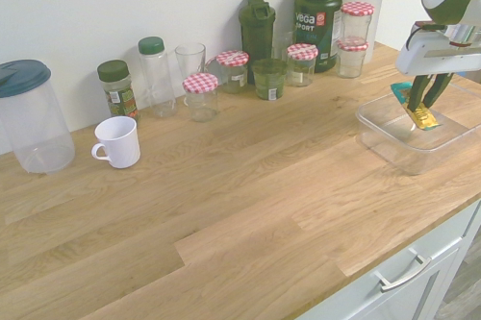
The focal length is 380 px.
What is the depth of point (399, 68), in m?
0.704
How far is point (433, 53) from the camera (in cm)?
68.7
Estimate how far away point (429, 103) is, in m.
0.789
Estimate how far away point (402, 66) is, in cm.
69.6
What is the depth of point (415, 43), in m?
0.670
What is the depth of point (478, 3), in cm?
52.0
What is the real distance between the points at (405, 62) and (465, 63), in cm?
13.5
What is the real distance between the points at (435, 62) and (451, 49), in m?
0.036
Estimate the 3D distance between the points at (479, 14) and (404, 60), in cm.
16.1
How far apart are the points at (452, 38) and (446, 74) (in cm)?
9.8
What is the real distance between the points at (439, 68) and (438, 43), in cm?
6.1
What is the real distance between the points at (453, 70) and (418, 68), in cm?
8.6
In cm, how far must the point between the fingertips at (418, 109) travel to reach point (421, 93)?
5.6
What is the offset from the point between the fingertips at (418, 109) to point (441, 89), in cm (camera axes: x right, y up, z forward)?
2.6, 3.6, -3.8
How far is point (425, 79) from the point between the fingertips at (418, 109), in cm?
8.9
